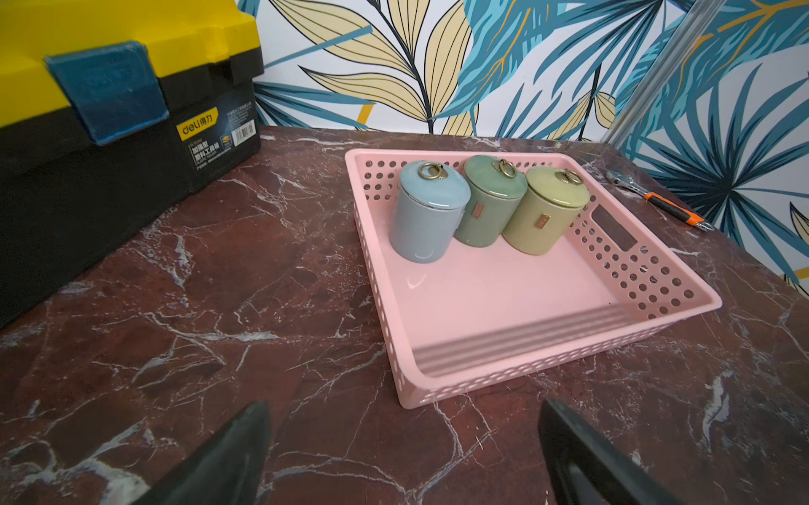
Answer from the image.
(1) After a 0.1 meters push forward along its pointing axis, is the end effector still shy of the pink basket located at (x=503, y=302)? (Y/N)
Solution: Y
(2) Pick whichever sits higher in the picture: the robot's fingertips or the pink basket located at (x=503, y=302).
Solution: the pink basket located at (x=503, y=302)
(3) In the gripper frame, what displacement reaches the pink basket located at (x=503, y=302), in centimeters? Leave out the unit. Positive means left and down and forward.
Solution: [-11.7, 11.2, 20.8]
